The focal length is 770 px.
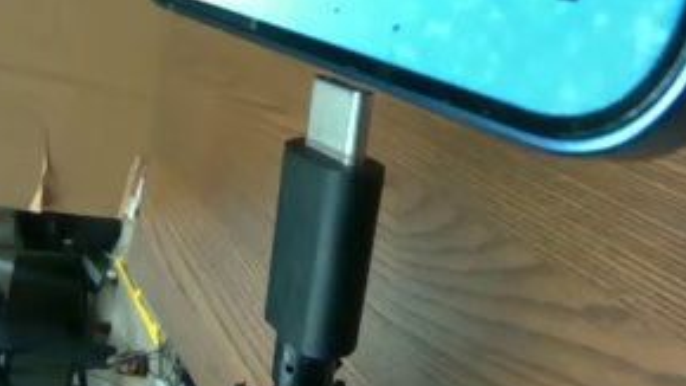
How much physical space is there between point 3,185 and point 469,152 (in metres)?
0.563

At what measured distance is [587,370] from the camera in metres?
0.331

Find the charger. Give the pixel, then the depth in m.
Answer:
(322,240), 0.075 m

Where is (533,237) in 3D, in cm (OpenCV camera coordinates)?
(8.8, 2.1, 36.3)

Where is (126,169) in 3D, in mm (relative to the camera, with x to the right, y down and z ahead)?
(-244, -27, 855)

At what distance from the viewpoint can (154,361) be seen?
9.172 ft

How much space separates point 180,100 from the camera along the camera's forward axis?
78.9 cm

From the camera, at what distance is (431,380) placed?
1.356ft

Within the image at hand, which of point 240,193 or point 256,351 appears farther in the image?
point 240,193

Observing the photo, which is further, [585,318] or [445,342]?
[445,342]

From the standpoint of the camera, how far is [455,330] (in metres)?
0.403

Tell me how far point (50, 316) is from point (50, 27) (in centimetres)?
260.7

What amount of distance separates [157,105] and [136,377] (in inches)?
89.40

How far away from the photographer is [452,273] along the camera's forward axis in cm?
40.9

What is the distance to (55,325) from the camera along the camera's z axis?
3101mm

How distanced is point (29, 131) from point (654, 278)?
2.158 feet

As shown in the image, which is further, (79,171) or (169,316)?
(79,171)

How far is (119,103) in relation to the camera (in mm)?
826
